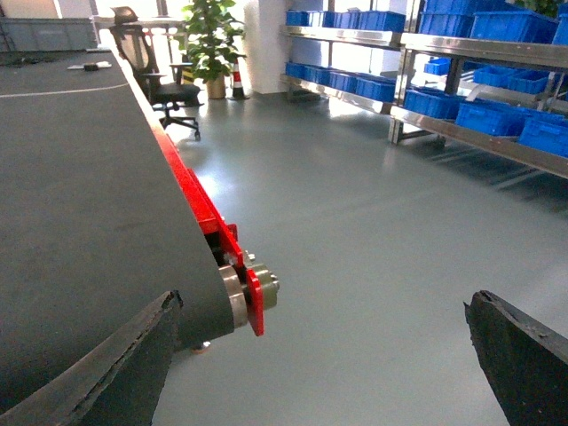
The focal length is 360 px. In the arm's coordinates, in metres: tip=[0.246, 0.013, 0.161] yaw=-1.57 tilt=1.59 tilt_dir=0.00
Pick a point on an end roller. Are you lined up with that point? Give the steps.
End roller: at (233, 297)
Spot straight below the gripper: below the image
Offset right in the image ≈ -0.085 m
Offset up in the image ≈ 0.267 m
Image right, in the arm's axes = (cos(yaw), sin(yaw)) = (cos(-1.57), sin(-1.57)) = (0.001, -1.000)
Image up, in the arm's axes = (-sin(yaw), cos(yaw)) = (1.000, 0.001)
Move = offset right · image right + offset up · image up = -0.085 · (0.001, -1.000) + 0.267 · (1.000, 0.001) = (0.267, 0.085) m
Goal = tip + move = (0.246, 0.013) + (0.267, 0.085) = (0.513, 0.098) m
Distance to move = √(0.267² + 0.085²) = 0.280 m
Lined up (within 0.02 m)? 0.280 ≥ 0.02, so no
